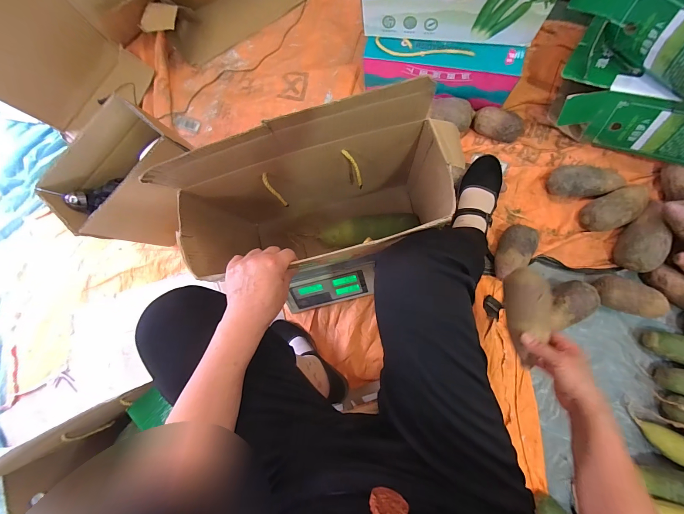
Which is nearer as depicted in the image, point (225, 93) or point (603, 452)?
point (603, 452)

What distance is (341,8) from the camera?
810mm

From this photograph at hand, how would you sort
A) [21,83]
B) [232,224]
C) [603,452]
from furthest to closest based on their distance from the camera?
1. [21,83]
2. [232,224]
3. [603,452]

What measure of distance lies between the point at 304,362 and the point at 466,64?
0.715 meters

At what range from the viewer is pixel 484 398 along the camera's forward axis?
331 millimetres

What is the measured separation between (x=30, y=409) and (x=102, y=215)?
2.356 ft

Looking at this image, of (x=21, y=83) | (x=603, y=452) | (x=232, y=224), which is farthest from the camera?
(x=21, y=83)

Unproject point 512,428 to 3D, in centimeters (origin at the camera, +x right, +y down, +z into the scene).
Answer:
(38.2, 38.3, 65.3)

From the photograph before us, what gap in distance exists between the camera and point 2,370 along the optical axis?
2.907ft

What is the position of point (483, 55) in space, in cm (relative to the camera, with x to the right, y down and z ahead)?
(29.9, -42.7, 61.7)

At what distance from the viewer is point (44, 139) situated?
91.6 cm

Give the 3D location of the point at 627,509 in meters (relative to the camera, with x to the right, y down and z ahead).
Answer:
(0.299, 0.265, 0.305)

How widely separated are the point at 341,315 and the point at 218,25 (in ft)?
3.082

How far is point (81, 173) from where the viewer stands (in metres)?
0.621

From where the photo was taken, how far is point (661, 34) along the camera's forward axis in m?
0.485

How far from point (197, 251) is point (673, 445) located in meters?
0.983

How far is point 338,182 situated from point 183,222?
267mm

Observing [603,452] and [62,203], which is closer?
[603,452]

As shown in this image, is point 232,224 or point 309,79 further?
point 309,79

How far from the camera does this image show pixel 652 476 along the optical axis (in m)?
0.572

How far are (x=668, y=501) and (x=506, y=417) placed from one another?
0.924 feet

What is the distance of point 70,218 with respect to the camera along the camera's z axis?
0.587 metres

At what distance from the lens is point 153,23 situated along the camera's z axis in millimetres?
750
